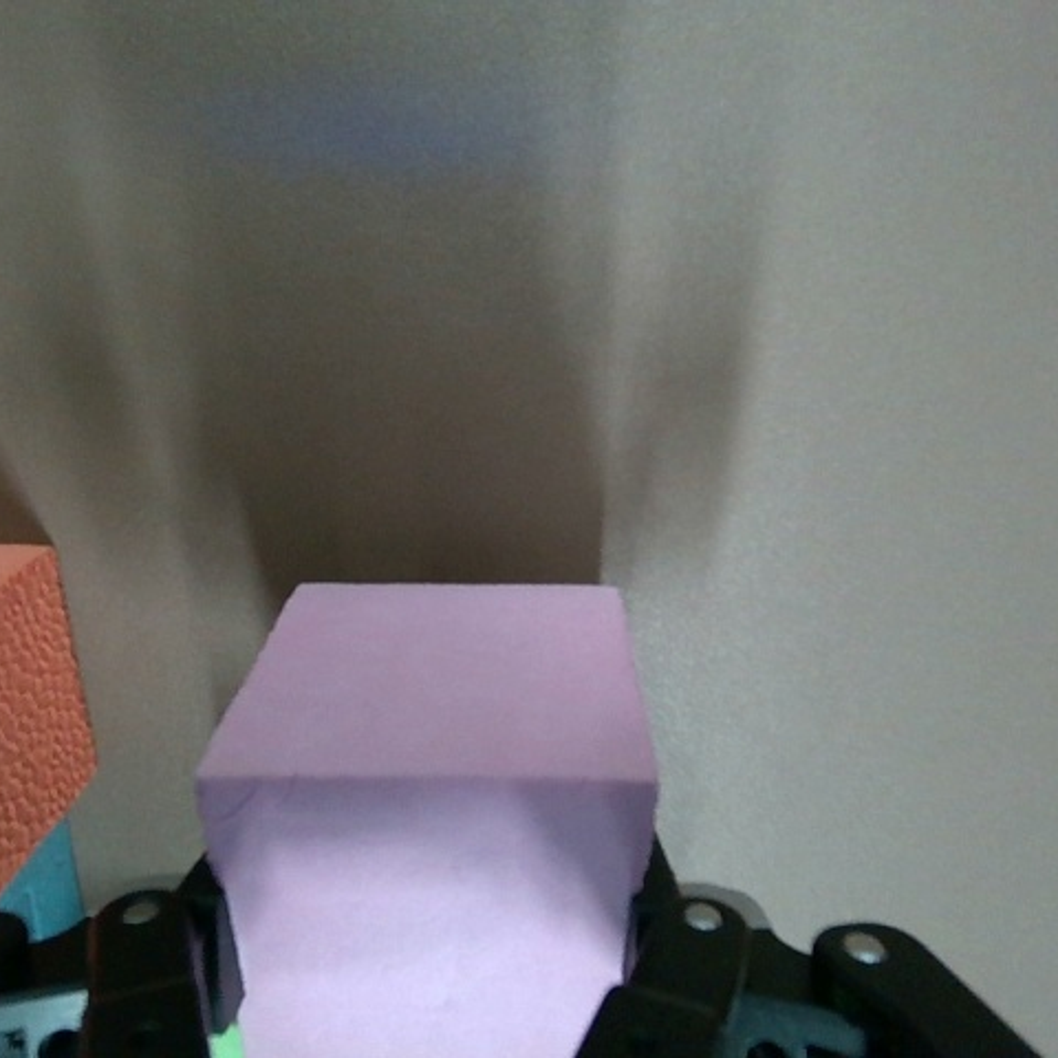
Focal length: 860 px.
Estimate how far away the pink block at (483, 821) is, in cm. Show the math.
Actual size ≈ 6.0 cm
Edges: (203, 821), (651, 821)
Size in pixels = 651 − 203 = 448 px
Distance = focal length × actual size ÷ size in pixels = 860 × 6.0 ÷ 448 = 11.5 cm
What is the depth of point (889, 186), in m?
0.151
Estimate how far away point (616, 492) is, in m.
0.174
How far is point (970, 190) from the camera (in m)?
0.151
